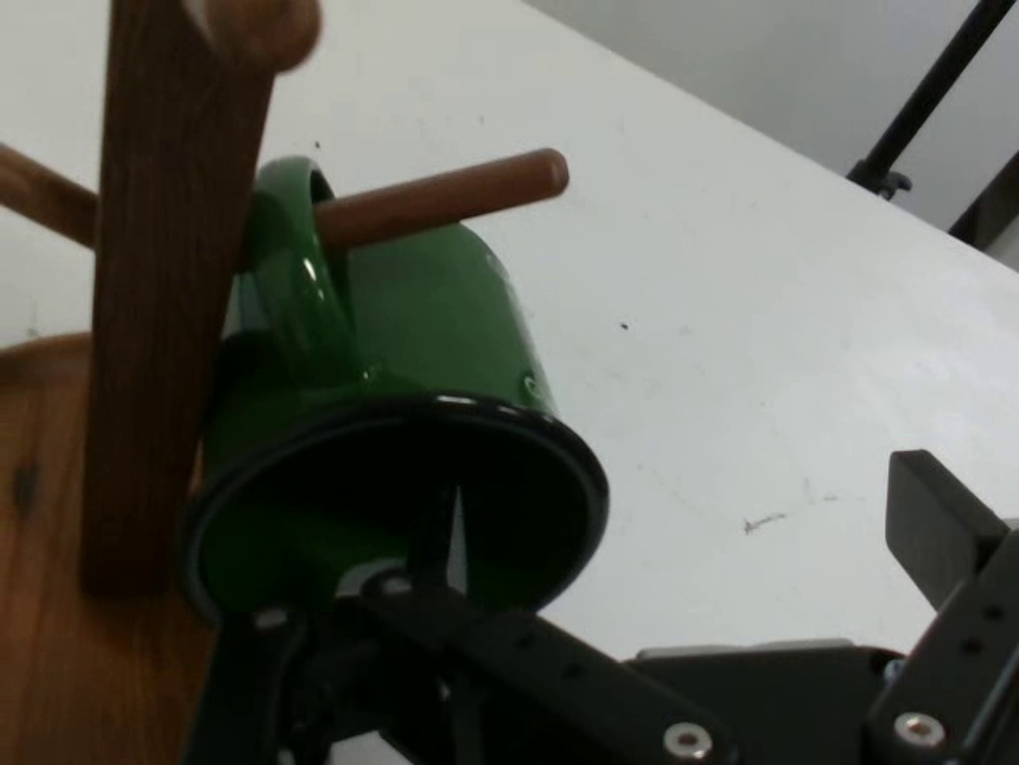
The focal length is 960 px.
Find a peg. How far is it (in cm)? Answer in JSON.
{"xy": [446, 192], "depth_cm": 17.5}
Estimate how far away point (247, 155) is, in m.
0.15
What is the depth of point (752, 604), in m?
0.35
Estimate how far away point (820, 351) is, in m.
0.45
